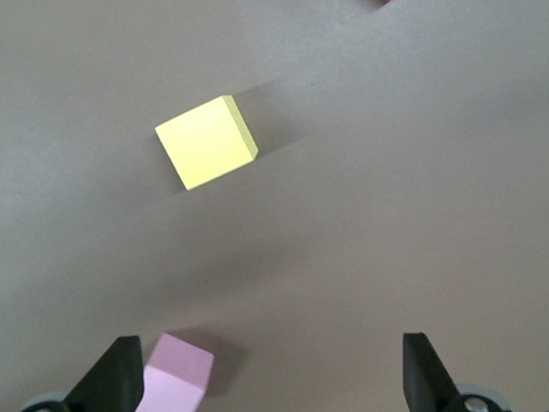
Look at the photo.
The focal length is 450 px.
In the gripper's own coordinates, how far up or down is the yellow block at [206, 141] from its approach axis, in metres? up by 0.066
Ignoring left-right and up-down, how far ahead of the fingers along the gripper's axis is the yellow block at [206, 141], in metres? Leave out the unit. 0.212
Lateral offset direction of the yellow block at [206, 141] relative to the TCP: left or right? left
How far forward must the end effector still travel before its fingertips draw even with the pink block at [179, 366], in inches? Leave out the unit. 9.9
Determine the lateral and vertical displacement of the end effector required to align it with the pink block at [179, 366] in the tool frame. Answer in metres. left by 0.108, then down by 0.154
